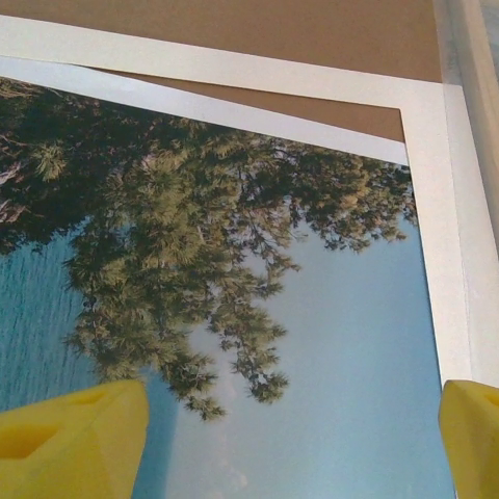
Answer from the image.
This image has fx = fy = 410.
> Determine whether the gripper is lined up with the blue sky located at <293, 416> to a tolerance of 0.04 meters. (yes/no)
No
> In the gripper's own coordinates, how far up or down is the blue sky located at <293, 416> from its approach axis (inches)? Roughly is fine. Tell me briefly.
It's 3 inches down in the gripper's frame.
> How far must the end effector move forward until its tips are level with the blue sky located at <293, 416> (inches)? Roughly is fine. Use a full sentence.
The gripper's remaining advance to be level with the blue sky located at <293, 416> is 3 inches.
